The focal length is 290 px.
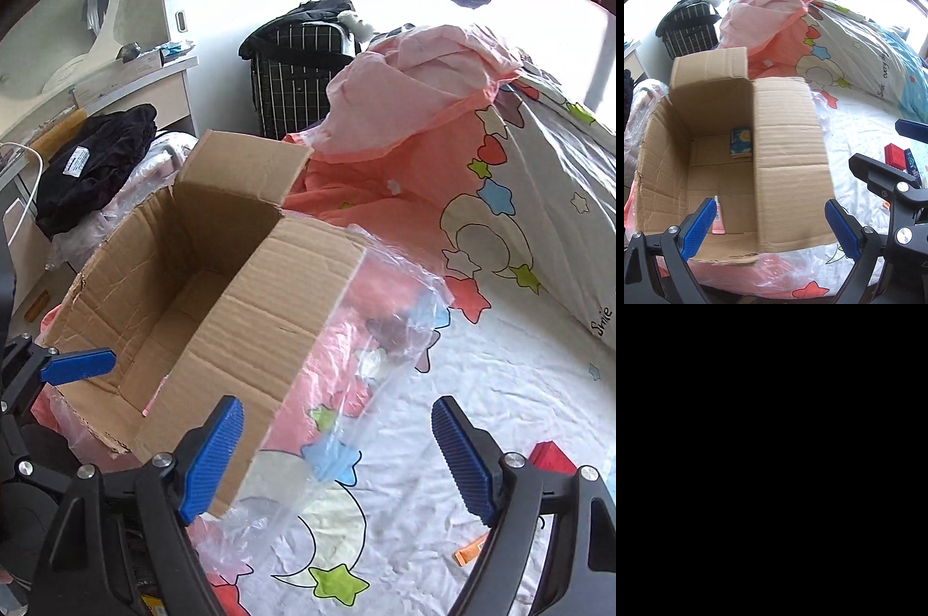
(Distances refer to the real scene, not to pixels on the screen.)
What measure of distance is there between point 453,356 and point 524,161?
0.312 m

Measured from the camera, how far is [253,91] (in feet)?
2.543

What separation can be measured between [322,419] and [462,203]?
1.327 ft

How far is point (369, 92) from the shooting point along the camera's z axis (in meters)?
0.353

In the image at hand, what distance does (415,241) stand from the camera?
1.452 ft

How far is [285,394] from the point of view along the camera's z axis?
17.5 centimetres

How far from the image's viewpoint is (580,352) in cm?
31.8

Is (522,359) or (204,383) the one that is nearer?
(204,383)

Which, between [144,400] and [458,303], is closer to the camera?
[144,400]

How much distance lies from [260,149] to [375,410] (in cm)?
31.7

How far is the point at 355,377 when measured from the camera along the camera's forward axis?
12.69 inches

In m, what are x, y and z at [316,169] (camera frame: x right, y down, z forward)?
(0.011, -0.264, 0.511)

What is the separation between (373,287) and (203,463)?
0.331 m

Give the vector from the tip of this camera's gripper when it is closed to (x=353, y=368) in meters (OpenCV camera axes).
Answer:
(0.040, 0.028, 0.205)

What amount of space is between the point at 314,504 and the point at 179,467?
252mm

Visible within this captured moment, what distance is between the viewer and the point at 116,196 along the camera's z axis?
398 mm

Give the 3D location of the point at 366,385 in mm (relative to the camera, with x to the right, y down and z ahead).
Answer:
(66, 88, 318)

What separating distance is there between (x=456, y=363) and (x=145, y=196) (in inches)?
22.80

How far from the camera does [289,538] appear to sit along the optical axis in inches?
9.42

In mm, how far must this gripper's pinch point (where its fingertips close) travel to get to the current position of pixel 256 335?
87

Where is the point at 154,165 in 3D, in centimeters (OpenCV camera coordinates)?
(-28.7, -26.2, 43.6)

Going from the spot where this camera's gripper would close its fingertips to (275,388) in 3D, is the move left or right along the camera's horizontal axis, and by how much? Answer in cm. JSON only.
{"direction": "left", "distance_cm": 3.5}

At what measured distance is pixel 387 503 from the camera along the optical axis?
9.88 inches

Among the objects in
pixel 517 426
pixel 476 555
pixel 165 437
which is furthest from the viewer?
pixel 517 426

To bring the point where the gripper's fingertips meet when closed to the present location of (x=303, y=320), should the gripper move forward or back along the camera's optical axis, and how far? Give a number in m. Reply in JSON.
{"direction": "forward", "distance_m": 0.072}

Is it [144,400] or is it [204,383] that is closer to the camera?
[204,383]

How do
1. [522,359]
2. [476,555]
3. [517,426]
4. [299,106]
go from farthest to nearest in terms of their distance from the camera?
1. [299,106]
2. [522,359]
3. [517,426]
4. [476,555]
